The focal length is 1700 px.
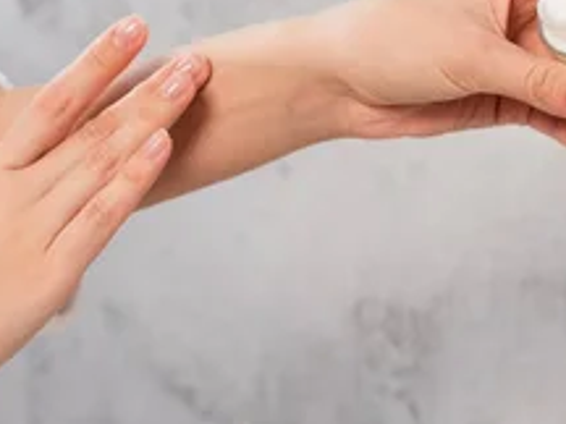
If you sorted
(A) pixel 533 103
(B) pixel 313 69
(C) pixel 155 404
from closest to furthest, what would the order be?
1. (A) pixel 533 103
2. (B) pixel 313 69
3. (C) pixel 155 404

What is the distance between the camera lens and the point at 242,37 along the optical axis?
34.9 inches

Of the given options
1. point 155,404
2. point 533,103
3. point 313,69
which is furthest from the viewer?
point 155,404

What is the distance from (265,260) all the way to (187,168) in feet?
0.63

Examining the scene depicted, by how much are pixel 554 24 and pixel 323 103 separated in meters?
0.19

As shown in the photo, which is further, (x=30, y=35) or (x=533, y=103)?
(x=30, y=35)

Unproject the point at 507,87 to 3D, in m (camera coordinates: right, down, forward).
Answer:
(0.10, -0.05, 0.74)

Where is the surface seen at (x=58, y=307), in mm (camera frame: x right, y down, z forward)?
(-107, 46, 809)

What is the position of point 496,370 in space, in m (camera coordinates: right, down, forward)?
(0.12, 0.09, 0.96)

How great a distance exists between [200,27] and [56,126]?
0.26m

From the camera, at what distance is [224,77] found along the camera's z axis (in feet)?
2.87

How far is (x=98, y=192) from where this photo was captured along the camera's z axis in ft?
2.65

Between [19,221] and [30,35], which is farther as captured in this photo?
[30,35]

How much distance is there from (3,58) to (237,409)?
0.30 metres

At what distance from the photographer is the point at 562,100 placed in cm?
71

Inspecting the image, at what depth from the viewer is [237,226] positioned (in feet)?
3.53

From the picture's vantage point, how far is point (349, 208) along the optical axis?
102 cm

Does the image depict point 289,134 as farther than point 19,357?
No

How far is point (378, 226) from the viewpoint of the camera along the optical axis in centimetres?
100

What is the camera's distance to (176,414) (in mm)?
1132

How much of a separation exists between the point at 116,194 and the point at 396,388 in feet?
0.90

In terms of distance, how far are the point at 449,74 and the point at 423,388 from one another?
0.27 m

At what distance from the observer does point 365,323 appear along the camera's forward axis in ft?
3.34
